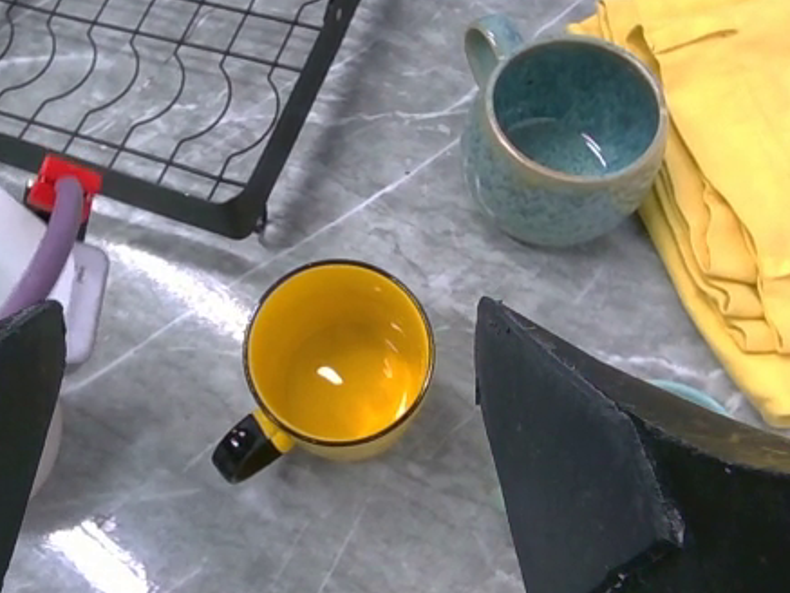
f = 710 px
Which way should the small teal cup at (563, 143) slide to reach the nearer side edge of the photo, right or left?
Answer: Right.
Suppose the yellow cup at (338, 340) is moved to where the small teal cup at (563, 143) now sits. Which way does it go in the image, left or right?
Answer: Right.
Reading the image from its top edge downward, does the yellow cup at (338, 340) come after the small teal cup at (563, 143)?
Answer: Yes.
